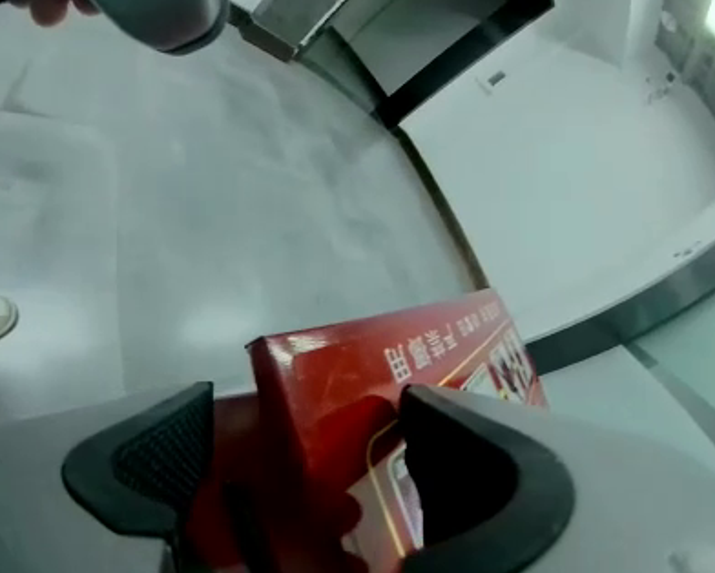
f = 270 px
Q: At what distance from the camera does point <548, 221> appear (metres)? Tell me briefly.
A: Point <548, 221> sits about 2.34 m away.
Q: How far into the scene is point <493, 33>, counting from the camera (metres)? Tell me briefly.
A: It's roughly 2.19 m from the lens.
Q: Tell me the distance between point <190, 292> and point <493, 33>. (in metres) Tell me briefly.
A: They're about 3.72 m apart.
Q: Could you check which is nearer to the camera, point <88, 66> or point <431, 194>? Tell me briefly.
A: Point <88, 66> is nearer.
